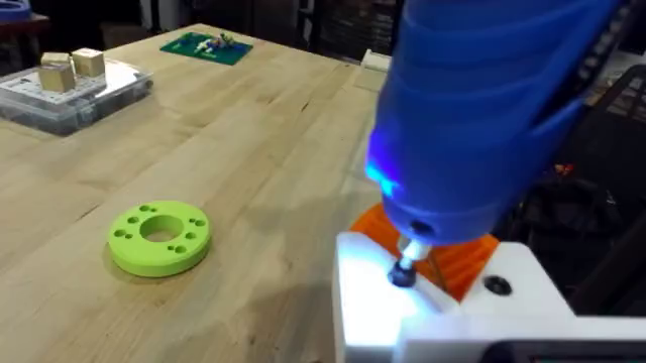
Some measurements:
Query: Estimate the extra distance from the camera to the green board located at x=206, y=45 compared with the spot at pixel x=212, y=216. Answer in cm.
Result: 44cm
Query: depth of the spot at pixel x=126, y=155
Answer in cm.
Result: 46cm
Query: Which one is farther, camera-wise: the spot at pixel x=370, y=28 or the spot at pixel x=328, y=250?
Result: the spot at pixel x=370, y=28
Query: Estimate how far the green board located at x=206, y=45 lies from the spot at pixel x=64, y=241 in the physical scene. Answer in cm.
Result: 62cm
